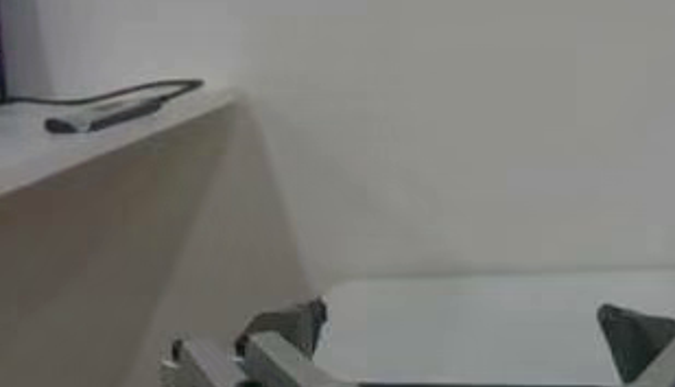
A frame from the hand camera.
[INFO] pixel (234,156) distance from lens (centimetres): 74.6
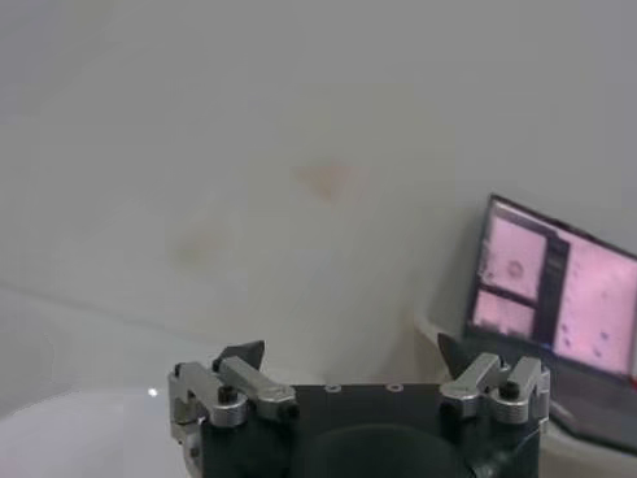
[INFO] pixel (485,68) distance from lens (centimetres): 73.3
